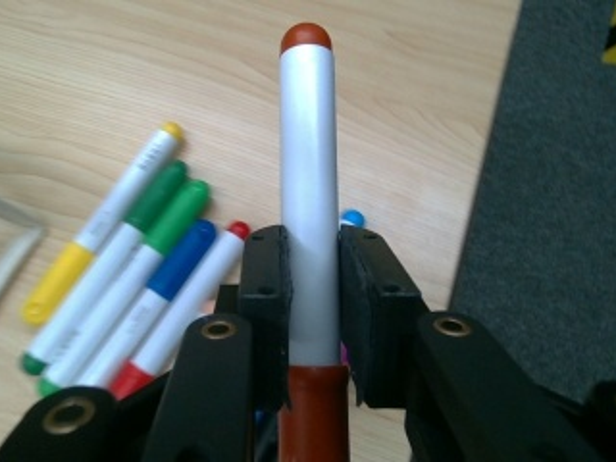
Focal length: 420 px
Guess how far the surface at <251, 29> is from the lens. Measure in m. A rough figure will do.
0.29 m.

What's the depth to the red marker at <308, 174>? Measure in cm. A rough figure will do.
11 cm.

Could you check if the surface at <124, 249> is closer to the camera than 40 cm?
Yes.

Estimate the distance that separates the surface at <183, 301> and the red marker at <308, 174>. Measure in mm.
125 mm.

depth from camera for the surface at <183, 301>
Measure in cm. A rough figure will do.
21 cm.

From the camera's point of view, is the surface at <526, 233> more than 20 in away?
Yes.

